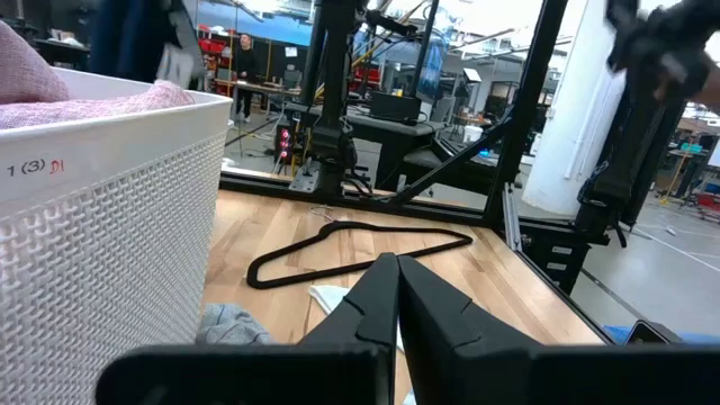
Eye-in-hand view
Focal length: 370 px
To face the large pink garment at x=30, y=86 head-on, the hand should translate 209mm to the left and 49mm up.
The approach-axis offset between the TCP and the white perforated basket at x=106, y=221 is 42mm.
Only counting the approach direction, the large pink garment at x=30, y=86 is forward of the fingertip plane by 129mm.
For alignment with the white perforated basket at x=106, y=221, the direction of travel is left.
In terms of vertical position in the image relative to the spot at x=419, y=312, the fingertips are further up.
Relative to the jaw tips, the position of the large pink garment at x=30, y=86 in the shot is higher.
